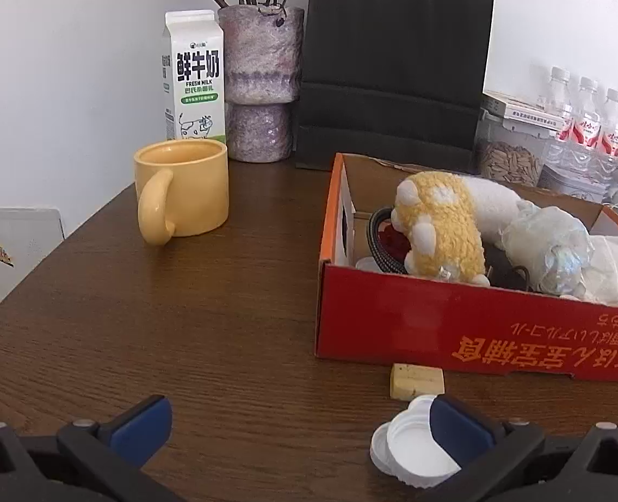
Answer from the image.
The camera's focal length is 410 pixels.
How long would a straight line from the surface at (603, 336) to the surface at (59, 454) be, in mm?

291 millimetres

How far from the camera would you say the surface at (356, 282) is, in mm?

216 millimetres

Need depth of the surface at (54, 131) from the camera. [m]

0.715 metres

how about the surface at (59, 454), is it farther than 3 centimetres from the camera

Yes

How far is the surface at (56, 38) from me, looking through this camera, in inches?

24.4 inches

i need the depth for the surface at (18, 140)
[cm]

73.0 centimetres

